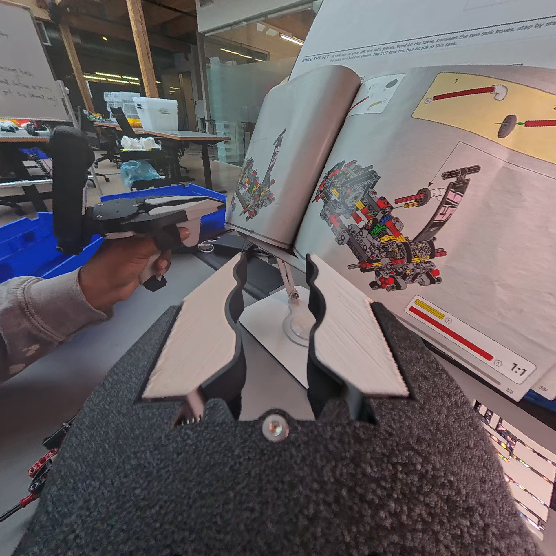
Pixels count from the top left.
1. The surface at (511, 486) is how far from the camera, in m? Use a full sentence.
The distance between the lens and the surface at (511, 486) is 0.233 m.
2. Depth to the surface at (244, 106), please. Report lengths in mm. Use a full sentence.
The surface at (244, 106) is at a depth of 4769 mm.
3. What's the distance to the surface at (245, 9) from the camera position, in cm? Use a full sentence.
From where the picture was taken, the surface at (245, 9) is about 373.7 cm away.
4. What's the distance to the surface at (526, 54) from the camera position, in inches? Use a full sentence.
The distance from the camera to the surface at (526, 54) is 6.8 in.
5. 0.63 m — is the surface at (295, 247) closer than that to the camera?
yep
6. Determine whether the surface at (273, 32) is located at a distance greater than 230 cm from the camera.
yep
